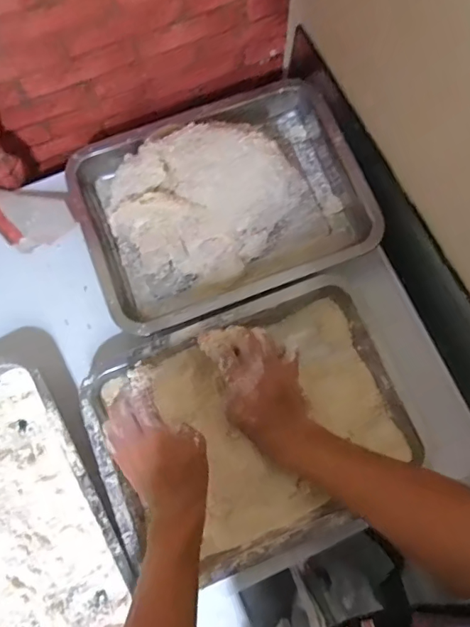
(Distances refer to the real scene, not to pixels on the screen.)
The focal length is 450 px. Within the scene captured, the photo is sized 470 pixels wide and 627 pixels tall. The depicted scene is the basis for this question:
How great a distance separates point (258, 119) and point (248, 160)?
6.14 inches

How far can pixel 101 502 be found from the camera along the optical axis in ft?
1.621

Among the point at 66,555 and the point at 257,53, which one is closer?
the point at 66,555

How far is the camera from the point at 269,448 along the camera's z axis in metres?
0.492

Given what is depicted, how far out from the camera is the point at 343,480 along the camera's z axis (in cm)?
43.8

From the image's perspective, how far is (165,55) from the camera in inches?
23.45

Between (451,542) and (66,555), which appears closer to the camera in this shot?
(451,542)

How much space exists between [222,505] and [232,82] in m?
0.584

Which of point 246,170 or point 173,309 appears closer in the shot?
point 246,170

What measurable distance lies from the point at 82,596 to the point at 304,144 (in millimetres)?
619

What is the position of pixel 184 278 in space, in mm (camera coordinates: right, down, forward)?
(-66, -45, 587)

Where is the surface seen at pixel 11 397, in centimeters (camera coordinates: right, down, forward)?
(-27.2, 10.1, 55.3)

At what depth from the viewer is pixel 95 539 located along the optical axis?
51.5 centimetres

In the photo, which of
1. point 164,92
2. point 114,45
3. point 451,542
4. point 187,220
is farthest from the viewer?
point 164,92

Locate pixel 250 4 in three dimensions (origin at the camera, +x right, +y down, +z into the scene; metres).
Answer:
(0.020, -0.396, 0.584)

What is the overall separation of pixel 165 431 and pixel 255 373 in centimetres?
11.7

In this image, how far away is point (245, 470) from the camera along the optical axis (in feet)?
1.727

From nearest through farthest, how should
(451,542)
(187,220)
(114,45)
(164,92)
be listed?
(451,542) < (187,220) < (114,45) < (164,92)

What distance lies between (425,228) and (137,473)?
42.5 cm

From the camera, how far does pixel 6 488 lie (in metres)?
0.520

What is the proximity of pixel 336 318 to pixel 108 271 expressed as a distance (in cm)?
28.5

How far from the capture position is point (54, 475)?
1.695 ft

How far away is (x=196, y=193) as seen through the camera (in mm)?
503
